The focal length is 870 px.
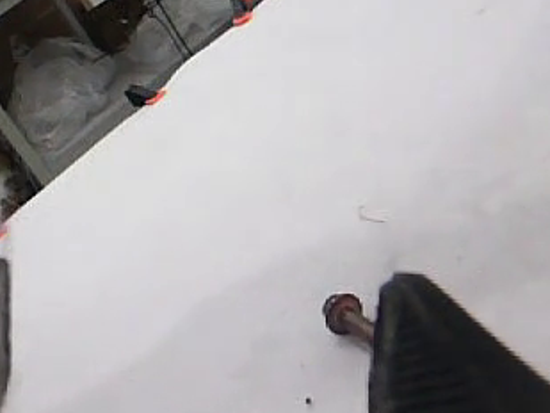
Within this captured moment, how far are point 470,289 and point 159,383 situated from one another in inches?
7.01

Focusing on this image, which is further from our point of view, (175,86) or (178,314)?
(175,86)

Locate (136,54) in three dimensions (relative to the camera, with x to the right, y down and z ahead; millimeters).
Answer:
(-515, -564, 3236)

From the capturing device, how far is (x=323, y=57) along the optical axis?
0.73 meters

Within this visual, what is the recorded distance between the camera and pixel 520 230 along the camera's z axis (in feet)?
1.45

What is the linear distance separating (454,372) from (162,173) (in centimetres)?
63.2

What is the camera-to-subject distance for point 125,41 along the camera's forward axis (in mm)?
3324

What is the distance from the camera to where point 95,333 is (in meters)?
0.57

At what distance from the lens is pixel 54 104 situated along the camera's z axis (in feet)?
9.41

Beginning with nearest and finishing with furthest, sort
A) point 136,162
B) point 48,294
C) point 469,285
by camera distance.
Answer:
point 469,285
point 48,294
point 136,162

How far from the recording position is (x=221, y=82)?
31.85 inches

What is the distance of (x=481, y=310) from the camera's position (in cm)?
41.4

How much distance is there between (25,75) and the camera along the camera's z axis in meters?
3.09

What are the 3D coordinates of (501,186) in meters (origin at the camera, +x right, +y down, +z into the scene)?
(0.116, -0.012, 0.475)

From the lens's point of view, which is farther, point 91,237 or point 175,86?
point 175,86

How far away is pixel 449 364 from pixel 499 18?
55.9cm

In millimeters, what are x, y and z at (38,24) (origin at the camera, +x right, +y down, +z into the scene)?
(-923, -708, 3344)

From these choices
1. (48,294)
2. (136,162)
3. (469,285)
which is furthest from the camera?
(136,162)

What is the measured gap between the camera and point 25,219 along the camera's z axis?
2.629ft

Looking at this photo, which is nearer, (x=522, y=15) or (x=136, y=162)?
(x=522, y=15)

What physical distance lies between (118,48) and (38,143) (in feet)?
2.23

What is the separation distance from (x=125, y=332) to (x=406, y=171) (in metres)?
0.20

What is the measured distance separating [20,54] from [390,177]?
2974 millimetres
